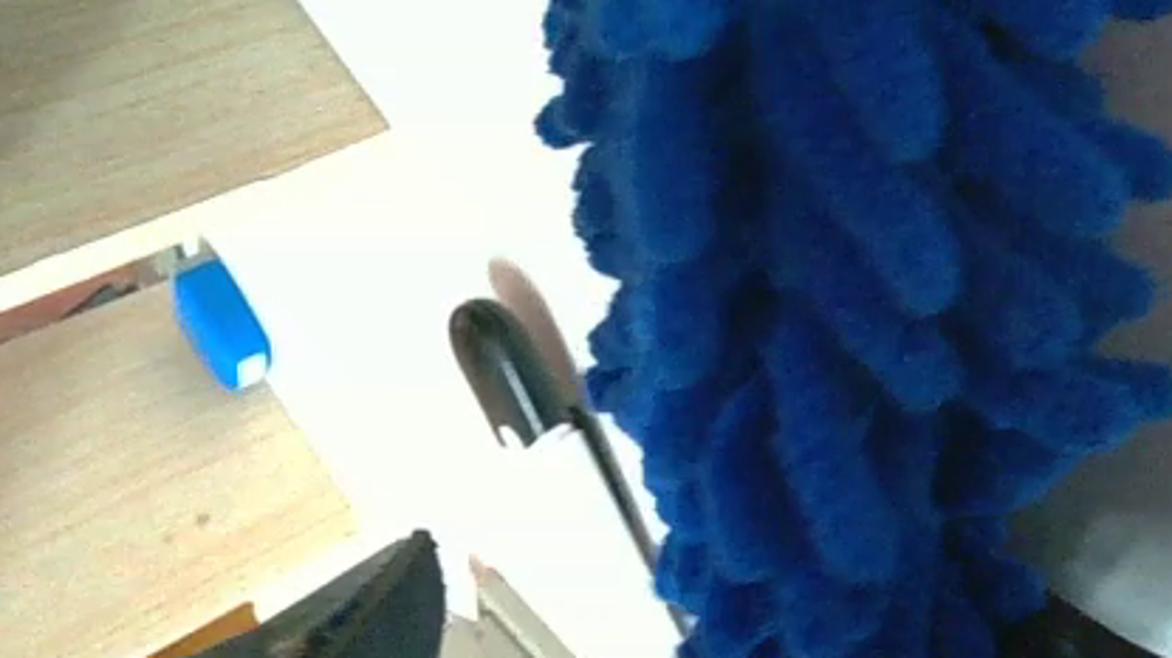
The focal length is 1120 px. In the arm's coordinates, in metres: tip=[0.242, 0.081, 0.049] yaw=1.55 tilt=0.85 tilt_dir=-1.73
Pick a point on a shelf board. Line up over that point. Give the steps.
Shelf board: pixel (38, 512)
Where the gripper would land: (914, 426)
Offset right in the picture ≈ -0.327 m
Offset up in the picture ≈ -0.216 m
Picture right, in the arm's axes = (cos(yaw), sin(yaw)) = (cos(1.55), sin(1.55)) = (0.021, 1.000)
Picture up, in the arm's axes = (-sin(yaw), cos(yaw)) = (-1.000, 0.021)
Move = offset right × picture right + offset up × picture up = -0.327 × (0.021, 1.000) + (-0.216) × (-1.000, 0.021) = (0.209, -0.332) m
New position = tip + move = (0.242, 0.081) + (0.209, -0.332) = (0.451, -0.251) m
Length of the move = √(0.209² + (-0.332)²) = 0.392 m
Already lined up (within 0.02 m)? 0.392 ≥ 0.02, so no
